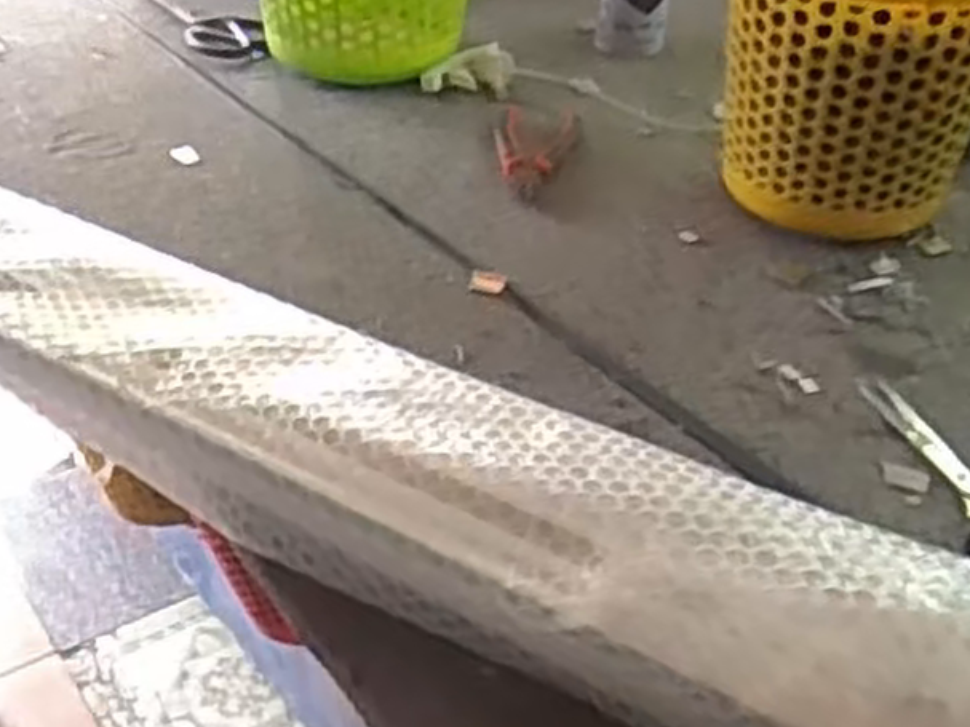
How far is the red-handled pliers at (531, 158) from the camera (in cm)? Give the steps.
Edges: (526, 107), (526, 201)
True size parallel to the image plane ≈ 7.6 cm
Size in the image = 201 − 107 = 94 px
Focal length ≈ 1260 px
Distance = focal length × true size ÷ size in the image = 1260 × 7.6 ÷ 94 = 101.9 cm
